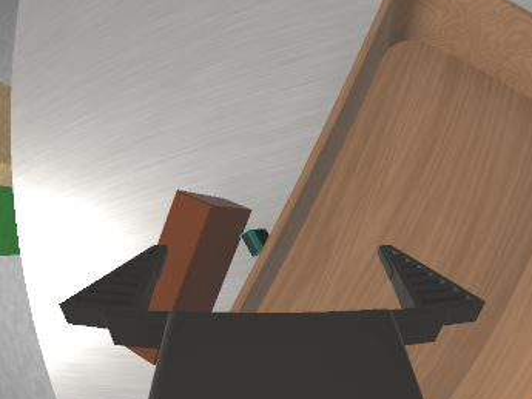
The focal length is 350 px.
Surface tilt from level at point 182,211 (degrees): 0
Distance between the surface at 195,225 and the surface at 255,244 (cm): 4.3
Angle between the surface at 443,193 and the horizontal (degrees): 0
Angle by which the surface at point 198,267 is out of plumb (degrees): 0
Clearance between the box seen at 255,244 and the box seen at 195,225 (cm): 1.1
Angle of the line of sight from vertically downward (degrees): 13
